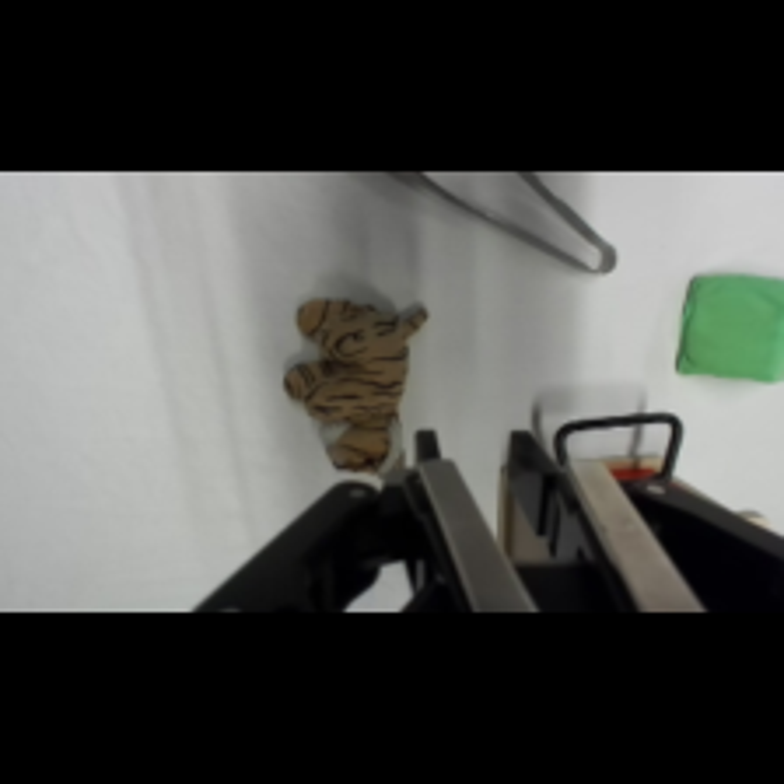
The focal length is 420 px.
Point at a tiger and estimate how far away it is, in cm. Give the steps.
Pixel: (362, 376)
Opposite edges: (332, 456), (364, 305)
Apparent size = √((364 − 332)² + (456 − 305)²) = 154 px
True size ≈ 11.3 cm
Depth = focal length × true size ÷ apparent size = 420 × 11.3 ÷ 154 = 30.8 cm
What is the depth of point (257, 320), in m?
0.327
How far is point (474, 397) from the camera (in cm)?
35.8
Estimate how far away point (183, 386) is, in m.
0.336
